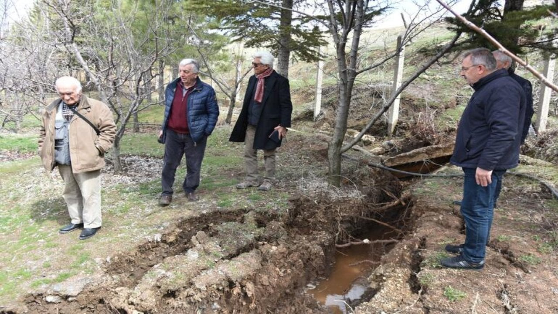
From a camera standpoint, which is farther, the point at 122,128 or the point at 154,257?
the point at 122,128

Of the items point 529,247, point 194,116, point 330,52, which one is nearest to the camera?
point 529,247

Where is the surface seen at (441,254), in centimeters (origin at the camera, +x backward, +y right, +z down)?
(-340, 158, 95)

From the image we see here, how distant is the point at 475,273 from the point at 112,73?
18.2 feet

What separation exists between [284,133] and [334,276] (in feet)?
6.70

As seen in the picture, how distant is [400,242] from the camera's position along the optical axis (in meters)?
3.92

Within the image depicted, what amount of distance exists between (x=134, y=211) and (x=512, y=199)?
5.13m

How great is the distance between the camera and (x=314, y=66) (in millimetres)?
19688

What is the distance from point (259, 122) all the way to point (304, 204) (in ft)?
4.41

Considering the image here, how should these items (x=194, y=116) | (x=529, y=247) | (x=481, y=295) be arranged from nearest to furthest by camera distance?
(x=481, y=295) < (x=529, y=247) < (x=194, y=116)

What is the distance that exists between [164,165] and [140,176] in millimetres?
1632

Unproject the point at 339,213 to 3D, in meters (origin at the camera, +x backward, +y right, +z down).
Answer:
(-4.75, 0.83, 0.76)

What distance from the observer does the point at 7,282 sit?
306cm

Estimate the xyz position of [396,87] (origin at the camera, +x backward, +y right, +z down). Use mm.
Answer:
(-8391, 2818, -1668)

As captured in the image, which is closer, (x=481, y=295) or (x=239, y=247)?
(x=481, y=295)

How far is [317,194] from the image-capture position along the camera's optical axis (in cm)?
514

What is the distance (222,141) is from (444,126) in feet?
18.3

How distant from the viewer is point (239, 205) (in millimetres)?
4684

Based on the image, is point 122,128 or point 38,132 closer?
point 122,128

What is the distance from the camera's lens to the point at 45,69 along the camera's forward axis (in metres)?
7.62

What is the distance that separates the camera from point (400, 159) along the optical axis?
6309mm

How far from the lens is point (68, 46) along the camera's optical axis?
534 cm

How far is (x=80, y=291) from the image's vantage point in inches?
119
